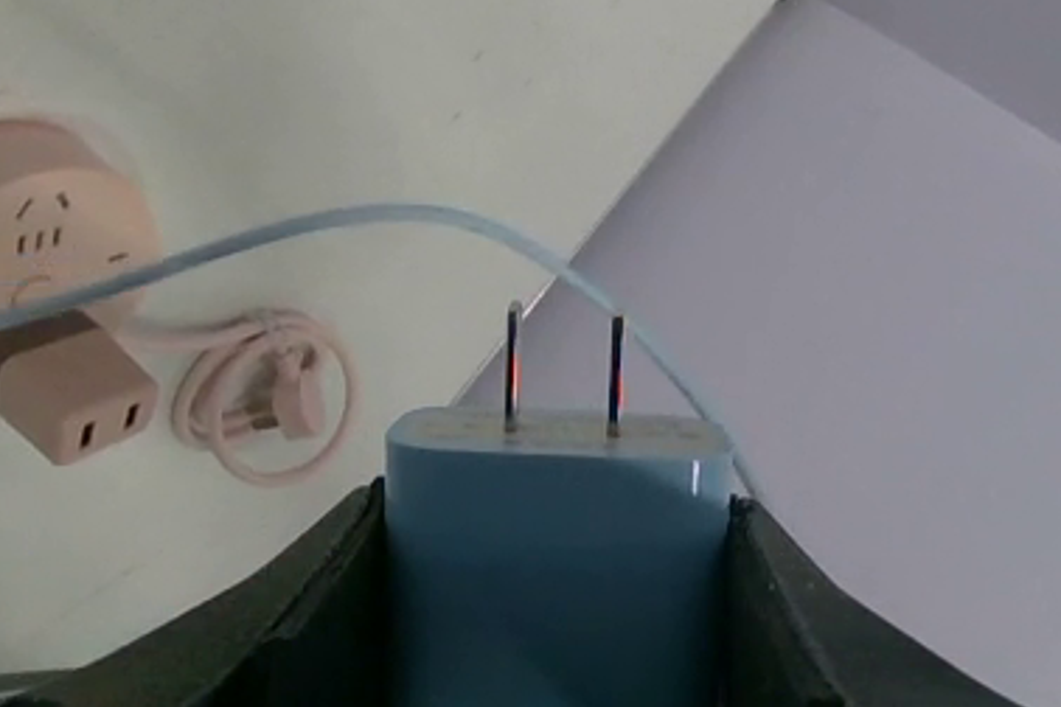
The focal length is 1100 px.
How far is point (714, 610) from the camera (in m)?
0.129
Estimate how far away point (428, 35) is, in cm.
51.4
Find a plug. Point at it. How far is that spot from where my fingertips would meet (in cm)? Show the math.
Where the fingertips would meet: pixel (563, 514), depth ~ 14.9 cm
Plug: pixel (60, 382), depth ~ 36.5 cm
Forward = object depth - fingertip depth = 36.5 - 14.9 = 21.6 cm
Right of the fingertips ~ -17.7 cm
Down from the fingertips ~ -1.8 cm
Straight-line distance = sqrt(forward**2 + right**2 + down**2) = sqrt(21.6**2 + (-17.7)**2 + (-1.8)**2) = 28.0 cm
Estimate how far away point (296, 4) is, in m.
0.431
